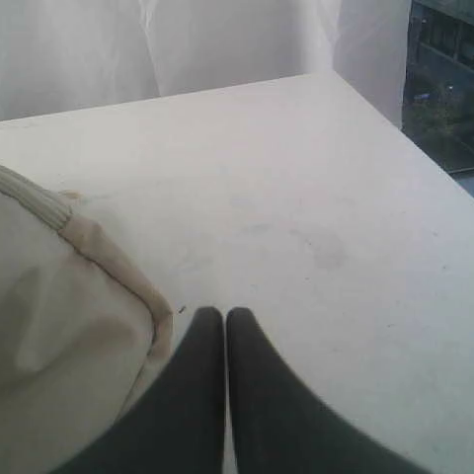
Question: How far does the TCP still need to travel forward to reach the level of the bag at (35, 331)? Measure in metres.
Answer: 0.112 m

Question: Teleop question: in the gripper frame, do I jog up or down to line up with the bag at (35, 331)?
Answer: Down

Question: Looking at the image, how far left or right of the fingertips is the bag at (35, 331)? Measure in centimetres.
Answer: Left: 9.1 cm

